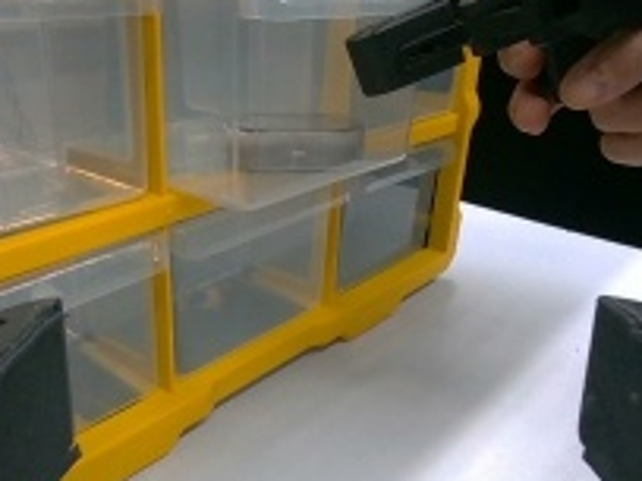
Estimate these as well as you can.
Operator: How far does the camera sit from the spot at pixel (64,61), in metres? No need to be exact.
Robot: Roughly 0.22 metres from the viewpoint.
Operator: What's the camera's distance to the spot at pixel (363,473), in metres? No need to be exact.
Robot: It's about 0.30 metres away.
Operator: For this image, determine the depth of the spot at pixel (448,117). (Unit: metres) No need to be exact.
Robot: It's about 0.43 metres away.
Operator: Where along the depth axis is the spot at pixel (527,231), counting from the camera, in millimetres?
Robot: Roughly 608 millimetres.
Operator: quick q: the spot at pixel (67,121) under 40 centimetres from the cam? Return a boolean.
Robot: True
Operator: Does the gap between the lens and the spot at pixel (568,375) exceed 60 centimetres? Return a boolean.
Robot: False
